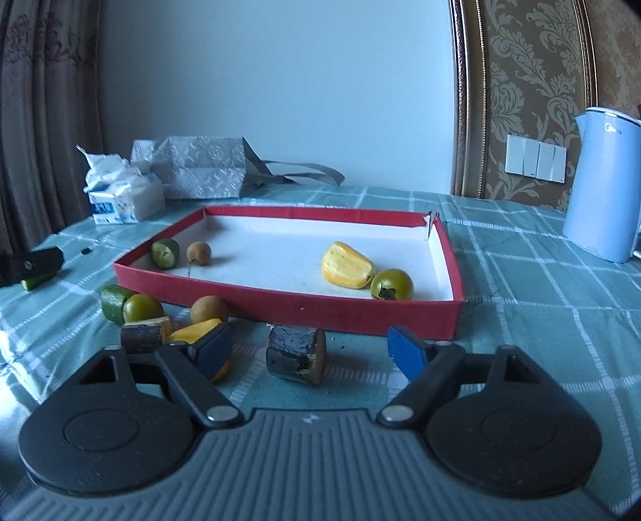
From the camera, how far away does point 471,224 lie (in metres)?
0.407

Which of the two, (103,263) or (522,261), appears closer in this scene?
(522,261)

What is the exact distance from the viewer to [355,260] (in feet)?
0.880

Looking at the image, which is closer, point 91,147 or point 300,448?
point 300,448

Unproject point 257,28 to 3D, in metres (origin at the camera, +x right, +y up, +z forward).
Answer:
(-0.149, 0.643, 0.660)

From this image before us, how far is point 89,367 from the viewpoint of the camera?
0.217 ft

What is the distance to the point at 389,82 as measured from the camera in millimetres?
639

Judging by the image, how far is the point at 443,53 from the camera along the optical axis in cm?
55.8

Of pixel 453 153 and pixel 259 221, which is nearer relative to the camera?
pixel 259 221

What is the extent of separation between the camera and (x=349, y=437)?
0.165ft

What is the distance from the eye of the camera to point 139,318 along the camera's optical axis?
0.197m

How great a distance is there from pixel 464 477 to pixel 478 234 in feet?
1.333

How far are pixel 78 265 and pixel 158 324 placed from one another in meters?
0.275

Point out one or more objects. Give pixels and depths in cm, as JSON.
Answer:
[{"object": "dark cut chunk", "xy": [295, 354], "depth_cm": 16.2}, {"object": "red tray", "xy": [281, 307], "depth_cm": 21.5}]

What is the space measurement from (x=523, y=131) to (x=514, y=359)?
692 mm

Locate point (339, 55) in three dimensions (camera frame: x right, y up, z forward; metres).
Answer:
(0.076, 0.514, 0.644)

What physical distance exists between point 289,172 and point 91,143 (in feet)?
3.030

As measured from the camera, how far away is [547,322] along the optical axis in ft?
0.654
